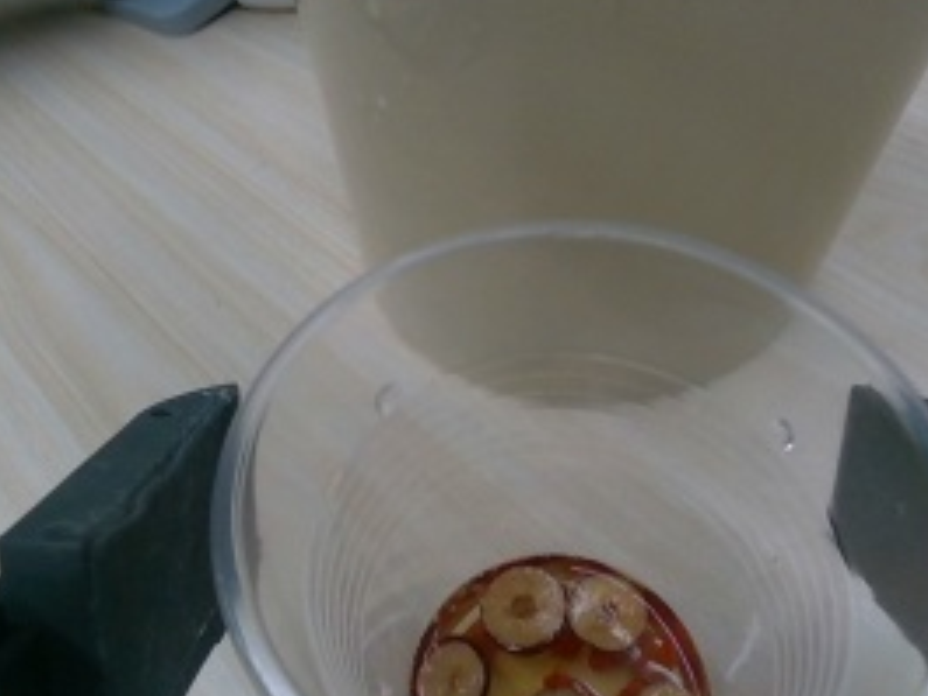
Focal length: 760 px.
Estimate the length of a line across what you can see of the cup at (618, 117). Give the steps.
Physical size ≈ 11.4 cm
Edges: (330, 117), (898, 117)
Apparent size = 898 - 330 = 568 px
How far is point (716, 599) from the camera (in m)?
0.142
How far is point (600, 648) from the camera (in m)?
0.101
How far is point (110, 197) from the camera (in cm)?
26.2
